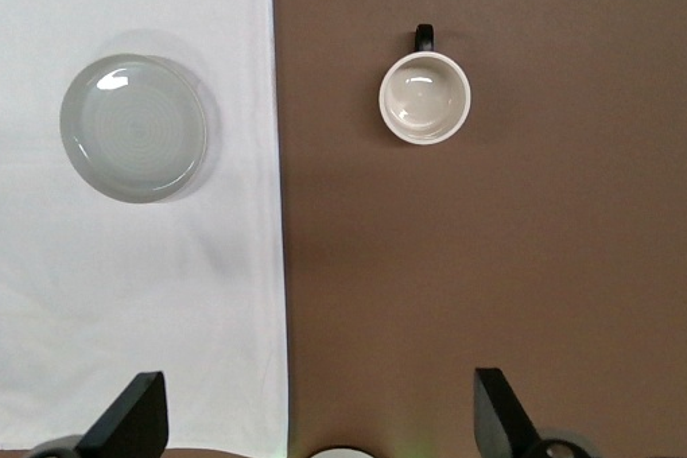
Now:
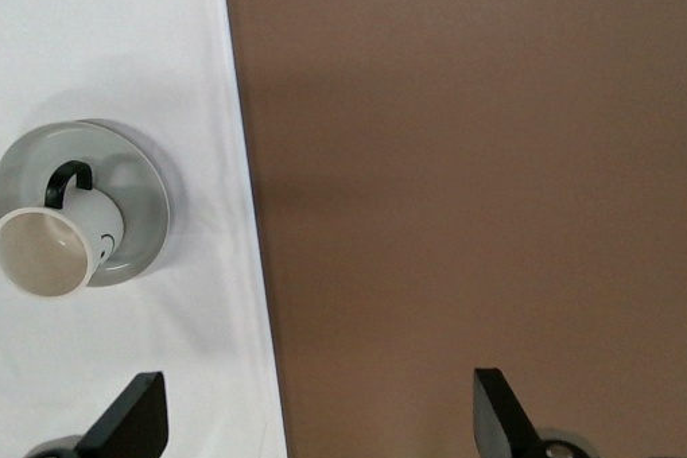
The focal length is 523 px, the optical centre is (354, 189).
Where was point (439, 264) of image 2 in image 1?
[438, 207]
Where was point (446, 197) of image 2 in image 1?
[447, 145]
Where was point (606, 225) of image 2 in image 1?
[591, 181]
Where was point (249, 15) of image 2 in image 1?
out of view
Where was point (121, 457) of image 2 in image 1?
on the gripper
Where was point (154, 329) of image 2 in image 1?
[180, 250]
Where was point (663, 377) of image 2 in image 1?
[643, 335]
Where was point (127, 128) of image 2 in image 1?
[178, 66]
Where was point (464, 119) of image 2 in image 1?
[466, 75]
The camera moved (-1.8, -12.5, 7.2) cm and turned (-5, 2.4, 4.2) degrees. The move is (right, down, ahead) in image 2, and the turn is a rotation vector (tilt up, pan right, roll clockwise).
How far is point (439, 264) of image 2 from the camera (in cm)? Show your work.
Same point in image 1: (438, 207)
Lens distortion: small
Without the rotation = (438, 207) rotated by (5, -2.4, -4.2) degrees = (415, 156)
Disparity in y = 156 - 264 = -108 px
Pixels from centre = 156 - 189 = -33 px
Depth = (focal length * move down - pixels from centre * move ahead) / disparity = (523 * (-12.5) - (-33) * 7.2) / (-108) = (-6537.5 - (-237.6)) / (-108) = -6299.9 / (-108) = 58.3 cm
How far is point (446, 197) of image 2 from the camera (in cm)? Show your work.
Same point in image 1: (447, 145)
Lens distortion: small
Without the rotation = (447, 145) rotated by (5, -2.4, -4.2) degrees = (420, 93)
Disparity in y = 93 - 197 = -104 px
Pixels from centre = 93 - 189 = -96 px
Depth = (focal length * move down - pixels from centre * move ahead) / disparity = (523 * (-12.5) - (-96) * 7.2) / (-104) = (-6537.5 - (-691.2)) / (-104) = -5846.3 / (-104) = 56.2 cm
